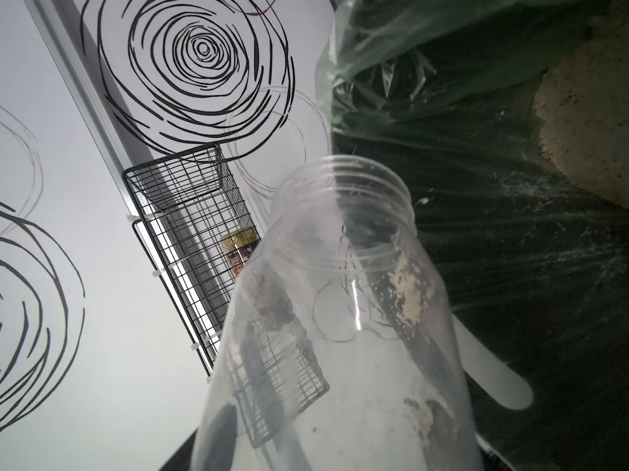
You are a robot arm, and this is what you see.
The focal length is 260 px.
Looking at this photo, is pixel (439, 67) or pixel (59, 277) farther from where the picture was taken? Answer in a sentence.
In this photo, of pixel (439, 67) and pixel (59, 277), the more distant one is pixel (59, 277).
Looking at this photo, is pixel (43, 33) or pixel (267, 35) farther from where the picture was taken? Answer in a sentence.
In this photo, of pixel (43, 33) and pixel (267, 35), the more distant one is pixel (267, 35).
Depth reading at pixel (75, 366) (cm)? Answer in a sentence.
The camera is separated from pixel (75, 366) by 36.6 cm.
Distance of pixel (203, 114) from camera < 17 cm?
No
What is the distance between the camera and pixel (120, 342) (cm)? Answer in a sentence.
Looking through the camera, pixel (120, 342) is about 37.7 cm away.
